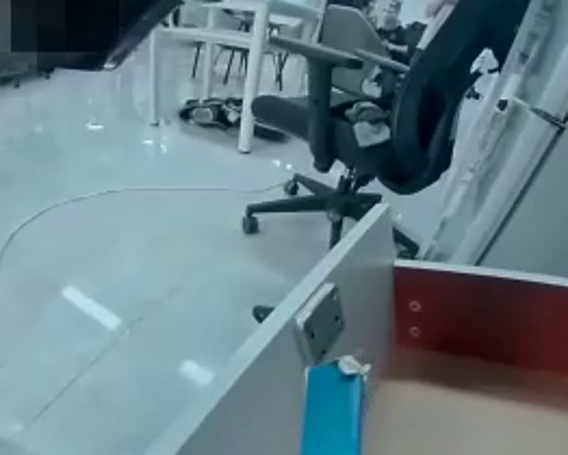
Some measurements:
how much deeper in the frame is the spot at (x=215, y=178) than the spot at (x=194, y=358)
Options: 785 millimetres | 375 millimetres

785 millimetres

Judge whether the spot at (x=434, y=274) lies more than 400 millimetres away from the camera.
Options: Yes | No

No

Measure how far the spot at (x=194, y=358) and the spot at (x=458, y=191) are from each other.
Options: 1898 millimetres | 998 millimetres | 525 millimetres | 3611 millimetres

998 millimetres

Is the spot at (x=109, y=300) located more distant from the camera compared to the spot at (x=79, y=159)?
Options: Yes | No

No

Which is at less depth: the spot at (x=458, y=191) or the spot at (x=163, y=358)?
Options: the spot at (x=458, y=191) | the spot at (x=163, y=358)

the spot at (x=163, y=358)

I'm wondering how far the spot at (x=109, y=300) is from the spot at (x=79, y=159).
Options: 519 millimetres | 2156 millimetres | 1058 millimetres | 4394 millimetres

1058 millimetres

